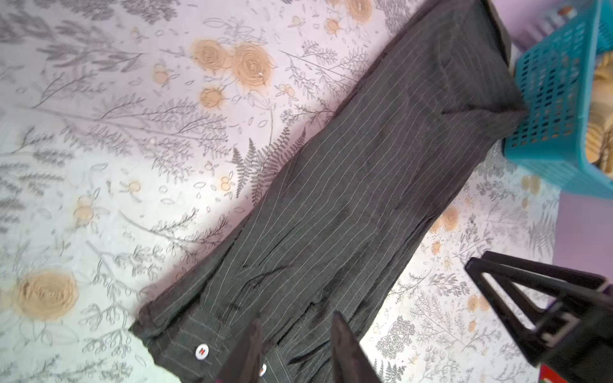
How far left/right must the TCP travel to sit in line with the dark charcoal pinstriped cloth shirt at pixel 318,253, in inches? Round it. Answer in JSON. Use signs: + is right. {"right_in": 1}
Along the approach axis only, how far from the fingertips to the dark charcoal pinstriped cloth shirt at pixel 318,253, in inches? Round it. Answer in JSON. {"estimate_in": 5}
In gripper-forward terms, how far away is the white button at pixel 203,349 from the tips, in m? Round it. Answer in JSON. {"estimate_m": 0.06}
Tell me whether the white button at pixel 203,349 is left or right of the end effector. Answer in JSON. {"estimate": "left"}
